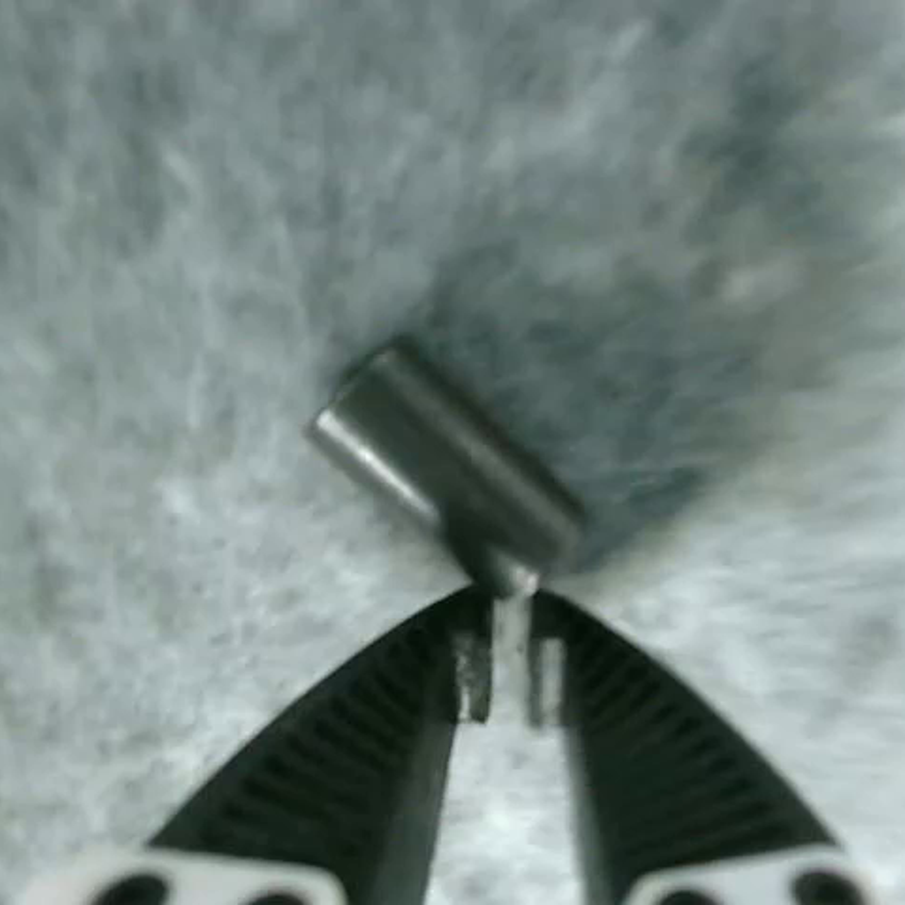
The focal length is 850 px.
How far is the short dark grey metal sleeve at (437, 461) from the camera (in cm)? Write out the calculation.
True size ≈ 3.9 cm
Opposite edges: (346, 377), (552, 568)
Apparent size = sqrt((552 - 346)^2 + (568 - 377)^2) = 281 px
Distance = focal length * true size / apparent size = 850 * 3.9 / 281 = 11.8 cm
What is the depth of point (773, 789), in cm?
8.7
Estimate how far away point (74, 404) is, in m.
0.113
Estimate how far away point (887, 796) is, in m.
0.144
